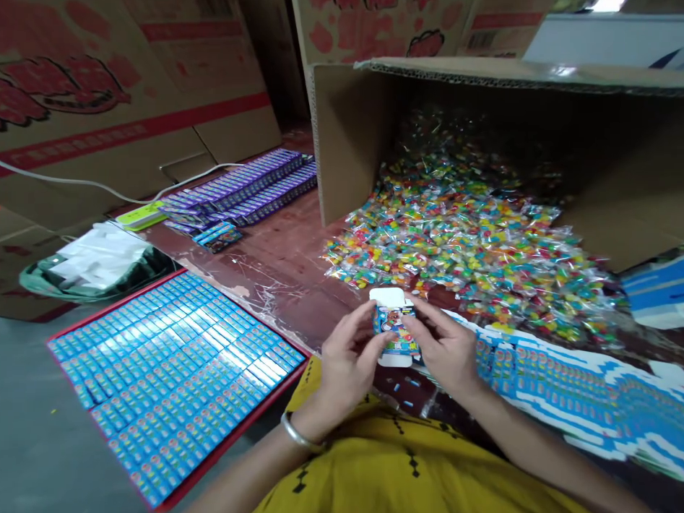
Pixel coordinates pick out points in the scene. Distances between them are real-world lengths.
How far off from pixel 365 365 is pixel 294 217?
47.9cm

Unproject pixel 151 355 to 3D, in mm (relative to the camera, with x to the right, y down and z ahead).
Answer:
(-454, 313, 568)

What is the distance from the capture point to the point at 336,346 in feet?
0.853

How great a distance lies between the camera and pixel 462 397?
0.806 feet

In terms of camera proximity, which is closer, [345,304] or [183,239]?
[345,304]

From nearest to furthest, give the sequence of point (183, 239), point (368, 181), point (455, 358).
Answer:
1. point (455, 358)
2. point (368, 181)
3. point (183, 239)

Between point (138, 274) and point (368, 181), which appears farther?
point (138, 274)

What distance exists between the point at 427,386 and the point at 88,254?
1305 mm

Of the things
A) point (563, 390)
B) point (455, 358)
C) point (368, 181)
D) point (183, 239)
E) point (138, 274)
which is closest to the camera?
point (455, 358)

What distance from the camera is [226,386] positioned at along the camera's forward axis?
0.500 meters

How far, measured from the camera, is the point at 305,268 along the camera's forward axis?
481 millimetres

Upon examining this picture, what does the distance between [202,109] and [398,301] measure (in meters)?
0.810

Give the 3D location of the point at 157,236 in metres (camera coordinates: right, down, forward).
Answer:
(-0.457, -0.065, 0.585)

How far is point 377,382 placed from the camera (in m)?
0.338

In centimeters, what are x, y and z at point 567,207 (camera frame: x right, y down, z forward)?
(45.5, -13.2, 43.4)

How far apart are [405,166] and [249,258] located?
0.470m

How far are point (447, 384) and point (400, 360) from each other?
2.42 inches

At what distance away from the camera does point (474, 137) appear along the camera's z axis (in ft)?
1.747

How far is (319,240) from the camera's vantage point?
533 mm

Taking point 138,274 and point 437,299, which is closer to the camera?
point 437,299

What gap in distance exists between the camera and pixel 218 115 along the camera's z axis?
665mm

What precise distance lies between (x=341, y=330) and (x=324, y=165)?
320 millimetres

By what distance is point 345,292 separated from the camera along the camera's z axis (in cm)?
43.6
